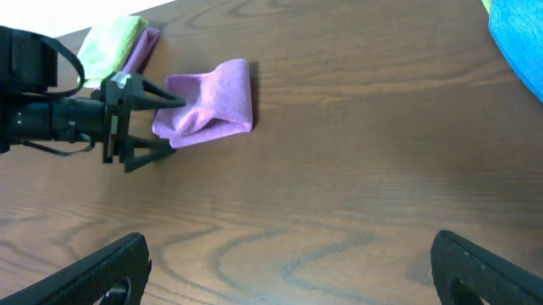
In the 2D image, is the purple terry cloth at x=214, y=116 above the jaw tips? Yes.
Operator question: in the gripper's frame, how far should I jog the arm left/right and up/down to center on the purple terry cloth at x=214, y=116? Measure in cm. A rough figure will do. The sideways and vertical offset from the gripper's axis to the purple terry cloth at x=214, y=116 is 10cm left and 6cm down.
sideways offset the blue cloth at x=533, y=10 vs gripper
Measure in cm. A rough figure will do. The side-to-side move that centers the gripper on the blue cloth at x=533, y=10 is 28cm right.
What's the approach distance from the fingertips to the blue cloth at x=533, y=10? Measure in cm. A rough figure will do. Moving straight along its axis, the tool tip reaches the level of the blue cloth at x=533, y=10 after 30cm.
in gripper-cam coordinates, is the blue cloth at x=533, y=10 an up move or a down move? In this camera frame, the fingers aim at the blue cloth at x=533, y=10 once they move up.
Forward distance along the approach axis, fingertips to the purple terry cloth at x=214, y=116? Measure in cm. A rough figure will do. The approach-axis offset between the TCP and the purple terry cloth at x=214, y=116 is 31cm.
